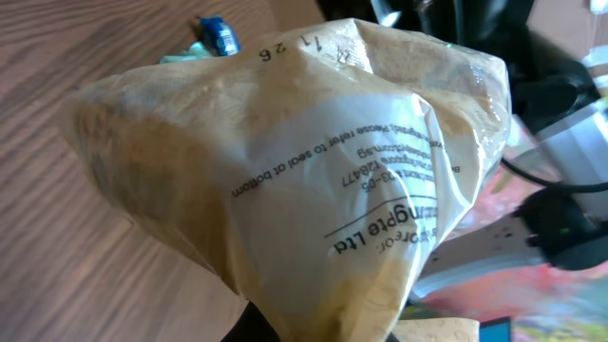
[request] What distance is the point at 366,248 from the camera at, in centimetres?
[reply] 7.1 centimetres
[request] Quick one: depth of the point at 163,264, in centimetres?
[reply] 25.1 centimetres
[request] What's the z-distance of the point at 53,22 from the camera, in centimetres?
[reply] 21.1 centimetres
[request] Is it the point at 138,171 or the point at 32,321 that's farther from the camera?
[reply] the point at 32,321
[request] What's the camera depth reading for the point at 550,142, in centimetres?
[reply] 27.6 centimetres
